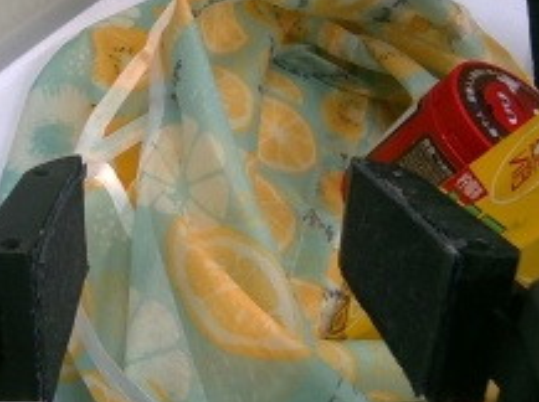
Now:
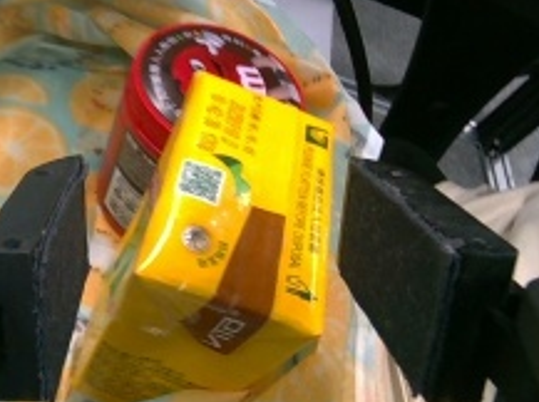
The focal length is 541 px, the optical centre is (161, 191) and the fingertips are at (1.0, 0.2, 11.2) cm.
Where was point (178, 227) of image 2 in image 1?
out of view
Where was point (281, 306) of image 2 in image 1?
out of view
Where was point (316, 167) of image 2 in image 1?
out of view
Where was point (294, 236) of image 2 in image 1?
out of view
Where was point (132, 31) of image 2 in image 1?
[403, 61]
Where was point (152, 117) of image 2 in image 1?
[469, 129]
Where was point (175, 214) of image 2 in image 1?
out of view
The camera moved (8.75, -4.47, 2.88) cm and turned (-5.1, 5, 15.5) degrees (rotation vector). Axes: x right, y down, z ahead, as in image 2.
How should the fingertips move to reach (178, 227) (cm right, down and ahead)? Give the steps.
Same point in image 1: out of view, so can't triangulate
Depth by eye ≈ 11.1 cm
Right of the camera = (x - centre x) * depth / focal length = (178 - 161) * 11.1 / 541 = 0.3 cm
Down from the camera = (y - centre y) * depth / focal length = (227 - 191) * 11.1 / 541 = 0.7 cm
Offset = (right, down, depth) - fingertips = (0.3, 0.7, 11.1) - (1.0, 0.2, 11.2) = (-0.7, 0.5, -0.1) cm
Between the fingers? yes
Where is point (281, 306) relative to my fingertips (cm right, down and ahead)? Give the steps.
Same point in image 1: out of view, so can't triangulate
Depth by eye ≈ 10.8 cm
Right of the camera = (x - centre x) * depth / focal length = (281 - 161) * 10.8 / 541 = 2.4 cm
Down from the camera = (y - centre y) * depth / focal length = (306 - 191) * 10.8 / 541 = 2.3 cm
Offset = (right, down, depth) - fingertips = (2.4, 2.3, 10.8) - (1.0, 0.2, 11.2) = (1.4, 2.1, -0.4) cm
Between the fingers? no
